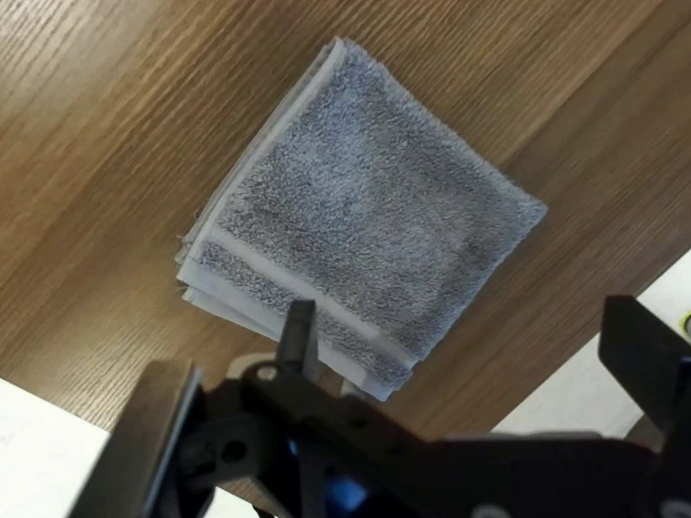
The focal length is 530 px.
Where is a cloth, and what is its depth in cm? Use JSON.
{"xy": [372, 208], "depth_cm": 30.5}
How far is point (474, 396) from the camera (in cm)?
39.8
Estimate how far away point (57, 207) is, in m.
0.294
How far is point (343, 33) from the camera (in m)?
0.285
